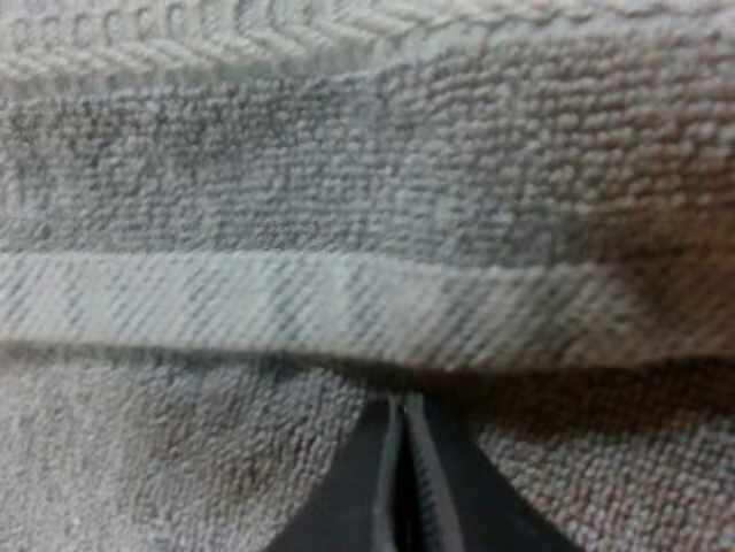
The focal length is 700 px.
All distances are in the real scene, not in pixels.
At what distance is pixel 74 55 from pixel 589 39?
0.291 ft

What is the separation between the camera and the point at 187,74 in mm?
123

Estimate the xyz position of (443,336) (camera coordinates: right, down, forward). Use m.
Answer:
(0.011, 0.008, 0.114)

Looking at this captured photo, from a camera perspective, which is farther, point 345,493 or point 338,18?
point 338,18

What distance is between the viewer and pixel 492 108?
104 mm

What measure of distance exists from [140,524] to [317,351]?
52 millimetres

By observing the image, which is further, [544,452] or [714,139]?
[544,452]

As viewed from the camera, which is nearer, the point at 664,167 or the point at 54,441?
the point at 664,167

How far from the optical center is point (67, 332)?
141 millimetres

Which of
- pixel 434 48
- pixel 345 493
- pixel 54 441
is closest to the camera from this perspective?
pixel 345 493

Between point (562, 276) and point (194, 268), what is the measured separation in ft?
0.218

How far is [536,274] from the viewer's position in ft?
0.353

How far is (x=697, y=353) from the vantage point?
107 mm

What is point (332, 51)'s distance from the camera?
11.7 cm

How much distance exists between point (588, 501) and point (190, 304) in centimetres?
7.8

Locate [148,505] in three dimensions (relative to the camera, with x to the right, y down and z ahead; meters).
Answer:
(-0.045, 0.043, 0.139)

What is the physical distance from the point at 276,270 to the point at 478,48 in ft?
0.168

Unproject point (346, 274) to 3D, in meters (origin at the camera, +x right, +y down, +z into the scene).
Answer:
(-0.005, -0.002, 0.122)

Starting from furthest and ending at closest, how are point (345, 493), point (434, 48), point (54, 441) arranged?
1. point (54, 441)
2. point (434, 48)
3. point (345, 493)

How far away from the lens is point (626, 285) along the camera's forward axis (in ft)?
0.344

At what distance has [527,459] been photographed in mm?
118

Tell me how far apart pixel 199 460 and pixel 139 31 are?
0.080m

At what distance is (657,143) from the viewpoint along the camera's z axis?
0.097 metres
